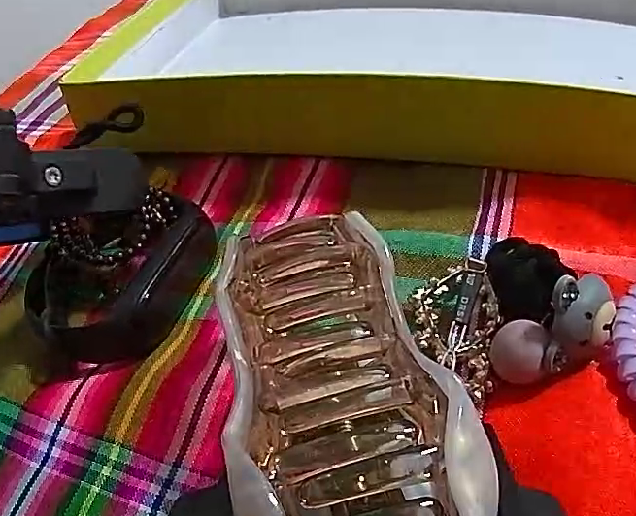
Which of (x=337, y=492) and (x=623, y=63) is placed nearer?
(x=337, y=492)

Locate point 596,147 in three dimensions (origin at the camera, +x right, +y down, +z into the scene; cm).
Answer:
(8.6, -3.5, 17.0)

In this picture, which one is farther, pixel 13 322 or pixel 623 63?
pixel 623 63

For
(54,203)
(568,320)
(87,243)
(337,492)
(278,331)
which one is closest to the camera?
(337,492)

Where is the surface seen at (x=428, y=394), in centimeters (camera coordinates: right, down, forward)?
(1.7, 2.1, 9.1)

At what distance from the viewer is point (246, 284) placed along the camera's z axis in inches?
4.32

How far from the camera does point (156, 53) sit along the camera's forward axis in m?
0.27

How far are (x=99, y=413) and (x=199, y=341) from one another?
34 millimetres

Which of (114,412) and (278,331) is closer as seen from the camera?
(278,331)

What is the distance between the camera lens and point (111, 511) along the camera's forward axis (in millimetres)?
125

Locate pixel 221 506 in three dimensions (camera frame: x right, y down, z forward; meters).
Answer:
(-0.015, 0.038, 0.085)

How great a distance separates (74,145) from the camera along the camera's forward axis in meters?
0.18

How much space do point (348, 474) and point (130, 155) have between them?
0.12 metres

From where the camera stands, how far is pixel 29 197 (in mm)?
133

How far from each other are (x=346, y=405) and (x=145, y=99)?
151mm

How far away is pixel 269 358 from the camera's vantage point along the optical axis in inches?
3.91

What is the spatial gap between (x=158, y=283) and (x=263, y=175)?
0.06 metres

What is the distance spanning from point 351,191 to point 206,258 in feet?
0.17

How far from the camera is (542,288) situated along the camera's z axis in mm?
134

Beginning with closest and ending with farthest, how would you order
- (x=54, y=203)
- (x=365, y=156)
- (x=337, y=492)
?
(x=337, y=492) → (x=54, y=203) → (x=365, y=156)

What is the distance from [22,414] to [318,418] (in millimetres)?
103

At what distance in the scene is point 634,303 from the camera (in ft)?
0.44

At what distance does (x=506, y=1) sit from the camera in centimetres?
27.8
